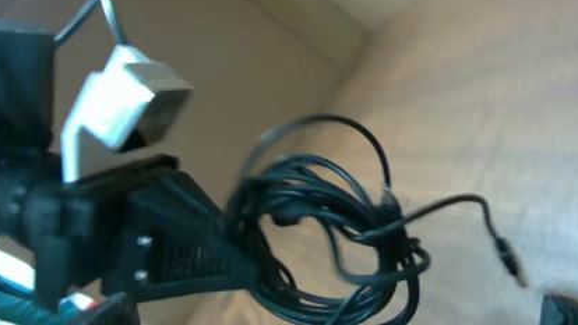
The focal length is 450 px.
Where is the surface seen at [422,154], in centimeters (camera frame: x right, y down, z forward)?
(13.9, -0.9, 45.7)

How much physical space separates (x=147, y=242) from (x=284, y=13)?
812 mm

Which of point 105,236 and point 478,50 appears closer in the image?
point 105,236

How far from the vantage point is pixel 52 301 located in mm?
241

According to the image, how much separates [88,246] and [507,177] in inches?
10.78

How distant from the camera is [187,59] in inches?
37.54

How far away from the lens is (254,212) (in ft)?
0.80

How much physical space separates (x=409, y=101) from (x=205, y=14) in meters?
0.55

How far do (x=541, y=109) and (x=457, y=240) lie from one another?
120 mm

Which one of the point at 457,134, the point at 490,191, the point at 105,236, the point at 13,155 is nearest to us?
the point at 105,236

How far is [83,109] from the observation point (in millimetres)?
235

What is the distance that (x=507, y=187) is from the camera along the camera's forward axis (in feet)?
1.03

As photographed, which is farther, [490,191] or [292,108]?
[292,108]

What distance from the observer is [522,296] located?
250 mm

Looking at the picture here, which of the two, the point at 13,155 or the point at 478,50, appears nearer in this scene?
the point at 13,155

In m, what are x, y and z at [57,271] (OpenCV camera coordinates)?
(-0.112, 0.053, 0.239)

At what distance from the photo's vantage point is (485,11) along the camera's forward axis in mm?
513

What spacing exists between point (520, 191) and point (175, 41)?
0.80 meters

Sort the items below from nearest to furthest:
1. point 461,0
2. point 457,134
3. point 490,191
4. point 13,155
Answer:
point 13,155 < point 490,191 < point 457,134 < point 461,0

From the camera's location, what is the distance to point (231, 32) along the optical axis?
0.96 metres

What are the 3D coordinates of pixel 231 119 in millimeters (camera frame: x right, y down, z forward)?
(-117, -91, 967)

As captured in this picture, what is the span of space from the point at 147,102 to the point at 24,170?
0.09 m

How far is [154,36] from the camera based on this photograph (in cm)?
94.4
